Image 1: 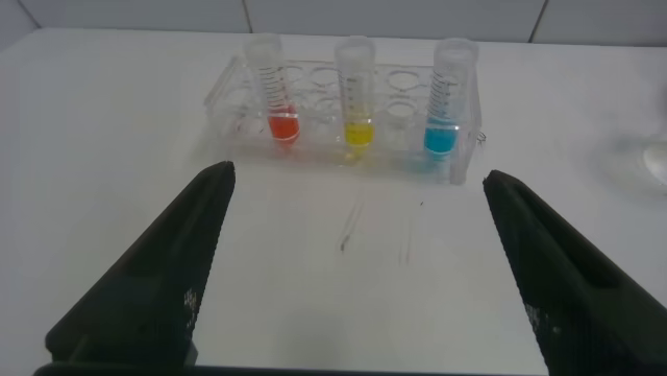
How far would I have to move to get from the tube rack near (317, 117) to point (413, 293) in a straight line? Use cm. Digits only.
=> 18.1
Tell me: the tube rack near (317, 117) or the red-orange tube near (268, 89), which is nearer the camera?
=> red-orange tube
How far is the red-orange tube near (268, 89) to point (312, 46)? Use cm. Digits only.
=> 24.1
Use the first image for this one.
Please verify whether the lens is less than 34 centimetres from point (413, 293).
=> yes
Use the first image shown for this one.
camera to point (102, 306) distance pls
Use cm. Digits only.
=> 6.9
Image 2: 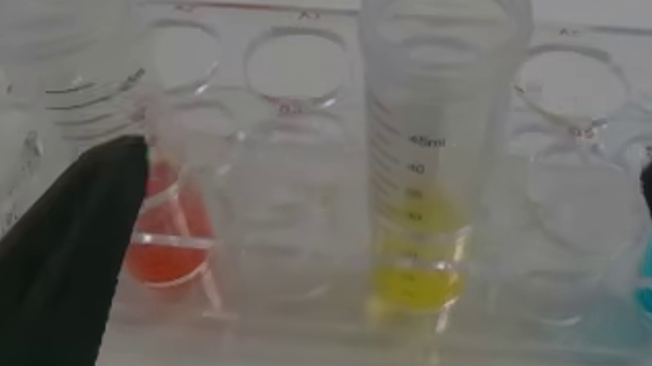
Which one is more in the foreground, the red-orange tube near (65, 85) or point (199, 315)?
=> red-orange tube near (65, 85)
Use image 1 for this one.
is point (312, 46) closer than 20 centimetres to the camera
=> no
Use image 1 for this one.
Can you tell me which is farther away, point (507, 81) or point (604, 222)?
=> point (507, 81)
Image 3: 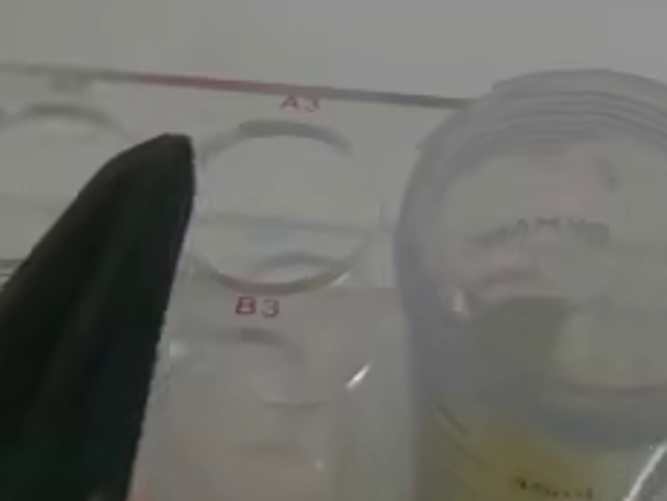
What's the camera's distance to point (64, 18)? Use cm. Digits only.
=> 26.9
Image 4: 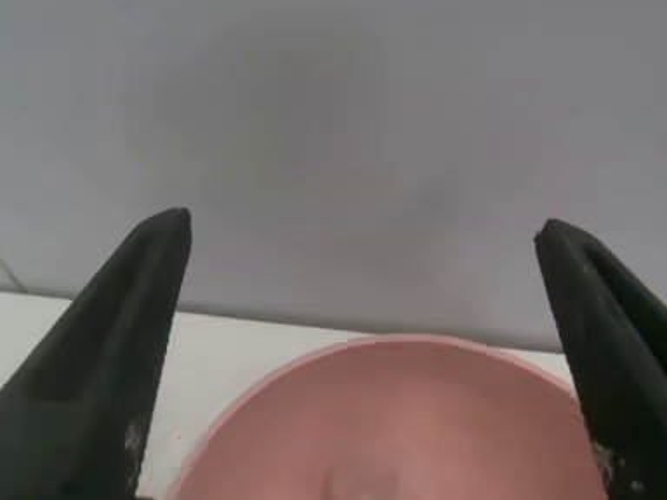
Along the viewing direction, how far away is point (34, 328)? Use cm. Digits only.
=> 27.3
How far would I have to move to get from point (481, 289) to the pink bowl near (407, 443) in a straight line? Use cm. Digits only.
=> 7.9
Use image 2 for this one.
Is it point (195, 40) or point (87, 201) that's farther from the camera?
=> point (195, 40)
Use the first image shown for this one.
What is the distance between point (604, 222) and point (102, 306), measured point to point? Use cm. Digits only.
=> 35.1
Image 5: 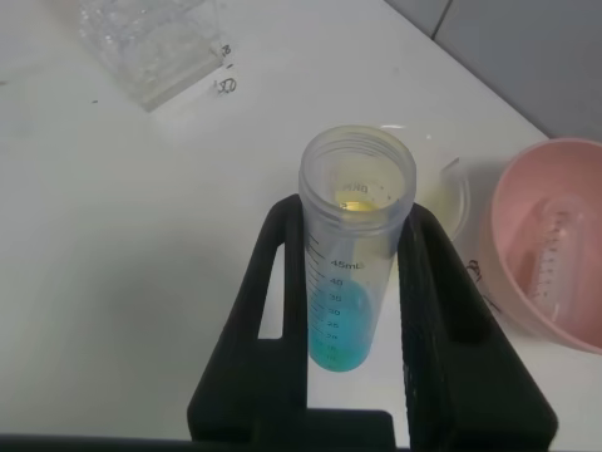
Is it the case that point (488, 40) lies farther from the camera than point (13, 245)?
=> yes
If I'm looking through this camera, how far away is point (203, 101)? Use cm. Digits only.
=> 35.1
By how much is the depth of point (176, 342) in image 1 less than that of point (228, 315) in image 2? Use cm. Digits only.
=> 13.6
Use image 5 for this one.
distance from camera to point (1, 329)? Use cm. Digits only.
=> 27.3
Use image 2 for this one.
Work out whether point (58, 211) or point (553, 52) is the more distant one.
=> point (553, 52)
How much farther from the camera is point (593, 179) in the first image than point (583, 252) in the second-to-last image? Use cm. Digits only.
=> 20.5
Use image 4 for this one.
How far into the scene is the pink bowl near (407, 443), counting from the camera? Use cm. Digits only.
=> 19.8
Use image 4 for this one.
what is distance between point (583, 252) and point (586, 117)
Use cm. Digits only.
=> 8.6
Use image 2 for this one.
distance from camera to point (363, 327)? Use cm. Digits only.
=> 21.2
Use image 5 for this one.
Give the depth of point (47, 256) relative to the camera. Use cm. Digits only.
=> 29.2
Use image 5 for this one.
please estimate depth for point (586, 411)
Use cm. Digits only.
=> 28.5
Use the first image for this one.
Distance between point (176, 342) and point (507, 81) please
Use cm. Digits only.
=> 44.4
